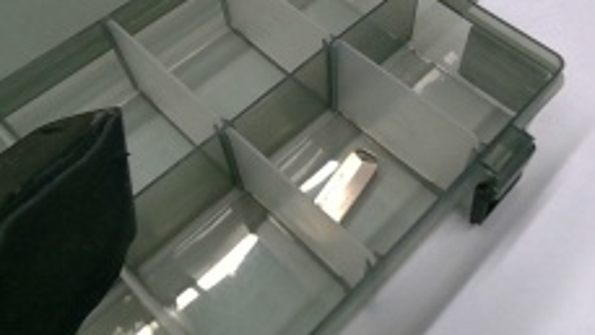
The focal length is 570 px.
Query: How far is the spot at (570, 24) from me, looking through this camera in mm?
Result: around 242 mm
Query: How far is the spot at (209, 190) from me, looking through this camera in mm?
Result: around 195 mm
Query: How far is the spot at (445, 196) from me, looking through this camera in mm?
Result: around 159 mm
